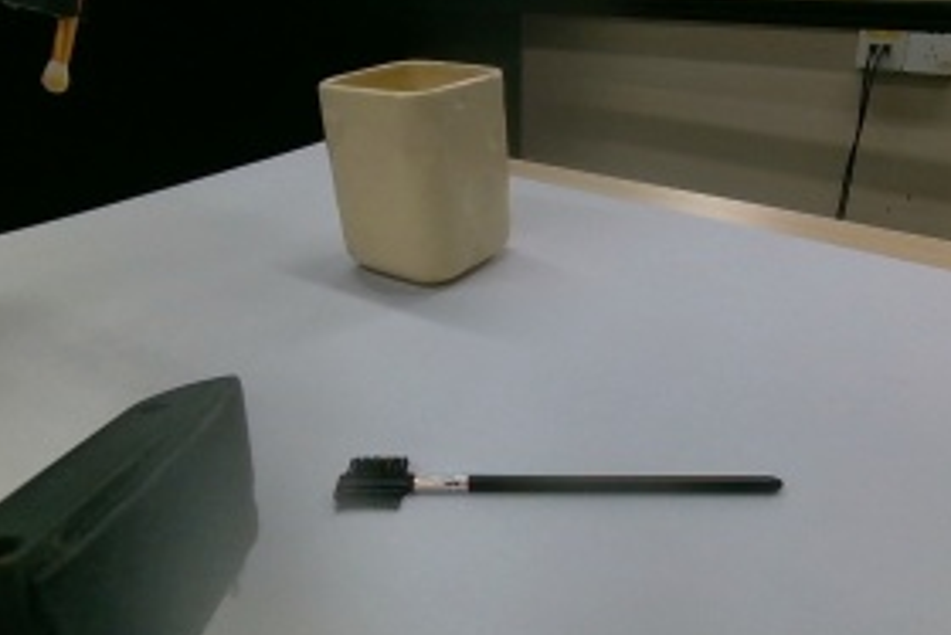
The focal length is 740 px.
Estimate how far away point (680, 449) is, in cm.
28.9
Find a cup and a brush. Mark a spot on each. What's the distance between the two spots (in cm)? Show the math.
Cup: at (416, 127), depth ≈ 37.4 cm
Brush: at (375, 483), depth ≈ 27.2 cm
Difference across the image ≈ 16.3 cm
Depth difference = 37.4 − 27.2 = 10.2 cm
Total distance = √(difference across the image² + depth difference²) = √(16.3² + 10.2²) = 19.2 cm
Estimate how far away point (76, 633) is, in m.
0.055
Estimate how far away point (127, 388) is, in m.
0.345
